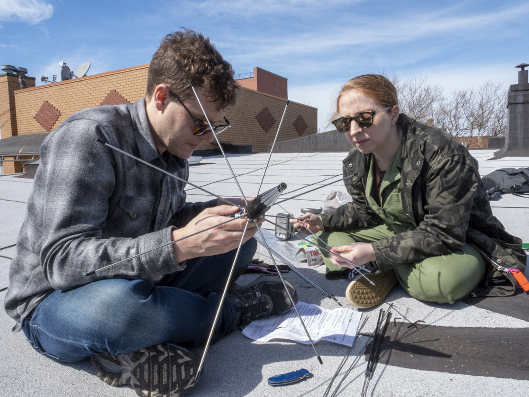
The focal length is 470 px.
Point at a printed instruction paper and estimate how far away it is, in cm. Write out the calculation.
Pixel: (313, 322)
Edge pixels: (244, 328), (358, 323)
Apparent span = sqrt((358 - 244)^2 + (328 - 323)^2) = 114 px
Actual span ≈ 31.4 cm
Distance = focal length * actual span / apparent span = 470 * 31.4 / 114 = 129.5 cm
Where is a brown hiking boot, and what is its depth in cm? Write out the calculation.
Pixel: (369, 290)
Edge pixels: (347, 300), (396, 277)
Apparent span = sqrt((396 - 347)^2 + (300 - 277)^2) = 54 px
Actual span ≈ 16.1 cm
Distance = focal length * actual span / apparent span = 470 * 16.1 / 54 = 140.1 cm
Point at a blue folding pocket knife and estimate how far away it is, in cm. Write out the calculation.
Pixel: (289, 378)
Edge pixels: (268, 382), (310, 372)
Apparent span = sqrt((310 - 268)^2 + (382 - 372)^2) = 43 px
Actual span ≈ 9.8 cm
Distance = focal length * actual span / apparent span = 470 * 9.8 / 43 = 107.1 cm
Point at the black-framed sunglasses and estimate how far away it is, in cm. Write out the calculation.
Pixel: (358, 118)
Edge pixels: (335, 126), (392, 107)
Apparent span = sqrt((392 - 335)^2 + (126 - 107)^2) = 60 px
Actual span ≈ 18.5 cm
Distance = focal length * actual span / apparent span = 470 * 18.5 / 60 = 144.9 cm
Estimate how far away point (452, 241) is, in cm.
132.5
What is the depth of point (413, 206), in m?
1.405
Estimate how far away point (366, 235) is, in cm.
168.3
